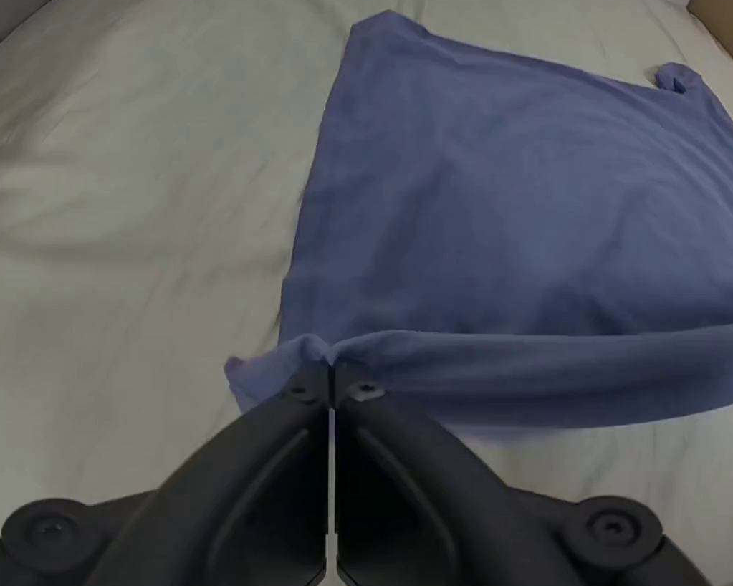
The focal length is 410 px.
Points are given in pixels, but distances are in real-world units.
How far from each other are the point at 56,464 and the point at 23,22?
605mm

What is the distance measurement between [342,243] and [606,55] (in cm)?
49.9

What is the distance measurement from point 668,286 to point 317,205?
29.1 centimetres

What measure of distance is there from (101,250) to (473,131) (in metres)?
0.309

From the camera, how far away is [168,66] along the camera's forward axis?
12.70 inches

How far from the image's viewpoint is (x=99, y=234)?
0.239 metres

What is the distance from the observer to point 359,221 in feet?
0.889

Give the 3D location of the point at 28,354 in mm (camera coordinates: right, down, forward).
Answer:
(-205, 52, 196)

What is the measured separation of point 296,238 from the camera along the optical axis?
10.23 inches

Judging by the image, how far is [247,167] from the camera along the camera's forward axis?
0.917ft

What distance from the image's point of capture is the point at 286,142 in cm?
29.5

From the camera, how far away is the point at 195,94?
1.009 ft

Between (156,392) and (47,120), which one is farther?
(47,120)

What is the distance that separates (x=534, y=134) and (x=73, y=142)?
16.31 inches

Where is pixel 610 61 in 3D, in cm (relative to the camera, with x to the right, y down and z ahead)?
(35.4, -29.7, 44.1)

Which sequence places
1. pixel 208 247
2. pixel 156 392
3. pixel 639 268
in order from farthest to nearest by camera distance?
1. pixel 639 268
2. pixel 208 247
3. pixel 156 392

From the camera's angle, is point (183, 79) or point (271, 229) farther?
point (183, 79)

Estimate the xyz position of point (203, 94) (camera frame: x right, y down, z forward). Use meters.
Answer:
(-0.145, -0.171, 0.309)

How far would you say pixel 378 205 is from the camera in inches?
10.94

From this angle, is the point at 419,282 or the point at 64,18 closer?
the point at 419,282

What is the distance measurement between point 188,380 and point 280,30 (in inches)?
14.34

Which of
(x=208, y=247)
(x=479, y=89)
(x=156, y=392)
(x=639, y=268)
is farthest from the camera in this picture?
(x=479, y=89)

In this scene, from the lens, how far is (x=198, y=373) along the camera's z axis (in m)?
0.215
